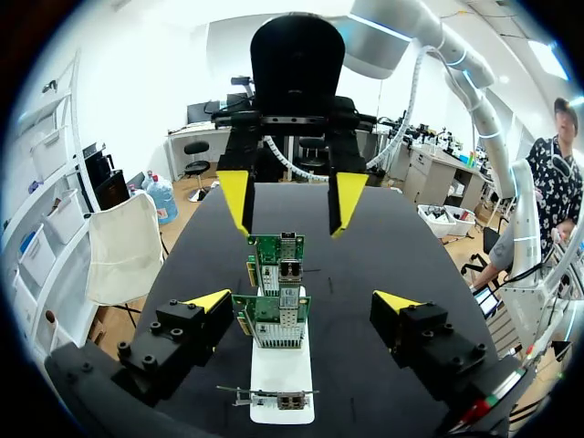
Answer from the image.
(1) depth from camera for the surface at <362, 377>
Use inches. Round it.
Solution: Approximately 8 inches.
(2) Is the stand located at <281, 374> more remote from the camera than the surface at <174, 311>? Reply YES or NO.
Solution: YES.
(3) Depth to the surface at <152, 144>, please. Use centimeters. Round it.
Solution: Approximately 178 centimeters.
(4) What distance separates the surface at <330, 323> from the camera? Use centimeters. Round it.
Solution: Approximately 27 centimeters.
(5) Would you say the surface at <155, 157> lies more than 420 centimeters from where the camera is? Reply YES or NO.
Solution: NO.
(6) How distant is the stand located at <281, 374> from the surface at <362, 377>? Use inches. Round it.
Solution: Approximately 4 inches.
